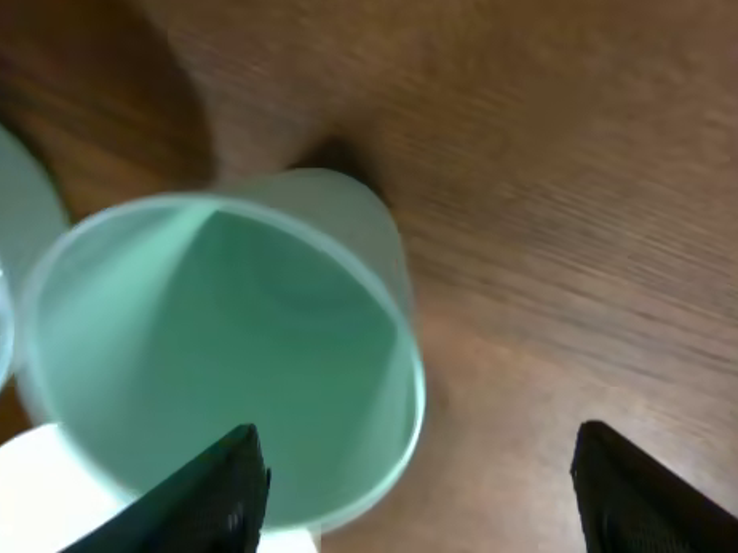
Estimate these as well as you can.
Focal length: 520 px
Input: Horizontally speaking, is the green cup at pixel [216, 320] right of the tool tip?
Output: nope
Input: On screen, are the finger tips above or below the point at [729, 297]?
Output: below
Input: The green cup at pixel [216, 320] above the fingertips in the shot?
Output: yep
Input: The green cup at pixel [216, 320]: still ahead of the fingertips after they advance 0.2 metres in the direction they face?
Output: nope
